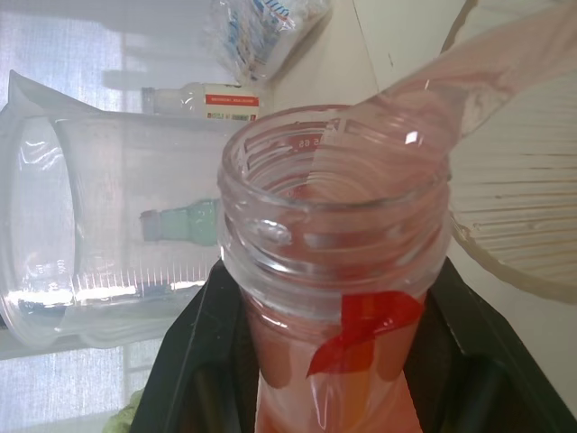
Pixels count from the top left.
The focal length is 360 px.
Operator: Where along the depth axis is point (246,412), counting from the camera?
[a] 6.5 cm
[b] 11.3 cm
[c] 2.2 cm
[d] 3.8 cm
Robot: a
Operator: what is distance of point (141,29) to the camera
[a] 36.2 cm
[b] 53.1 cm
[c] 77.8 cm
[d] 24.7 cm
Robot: c
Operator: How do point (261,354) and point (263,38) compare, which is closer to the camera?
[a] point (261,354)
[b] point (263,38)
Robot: a
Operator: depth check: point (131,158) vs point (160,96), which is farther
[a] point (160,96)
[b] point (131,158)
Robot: a
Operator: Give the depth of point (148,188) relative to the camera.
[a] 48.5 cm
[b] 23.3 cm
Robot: b
